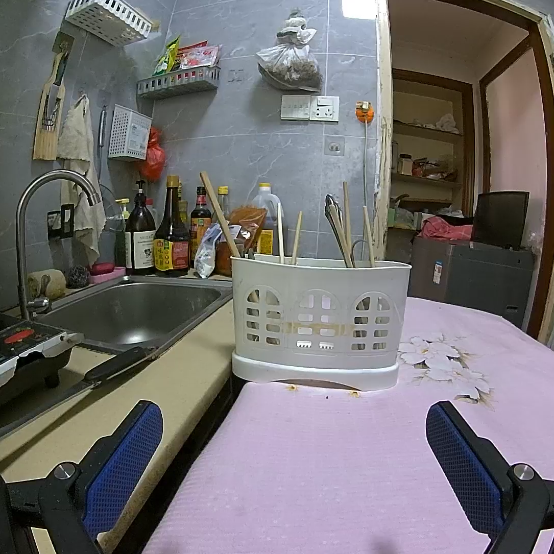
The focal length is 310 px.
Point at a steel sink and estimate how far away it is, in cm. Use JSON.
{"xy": [137, 312], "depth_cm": 71.8}
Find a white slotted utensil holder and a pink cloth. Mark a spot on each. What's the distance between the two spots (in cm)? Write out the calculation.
White slotted utensil holder: at (320, 322), depth: about 30.0 cm
Pink cloth: at (341, 481), depth: about 19.0 cm
Difference across the image: about 10.6 cm
Depth difference = 30.0 - 19.0 = 11.0 cm
Total distance = sqrt(difference across the image^2 + depth difference^2) = sqrt(10.6^2 + 11.0^2) = 15.3 cm
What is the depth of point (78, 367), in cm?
29.8
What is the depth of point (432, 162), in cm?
186.8
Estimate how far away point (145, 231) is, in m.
0.751
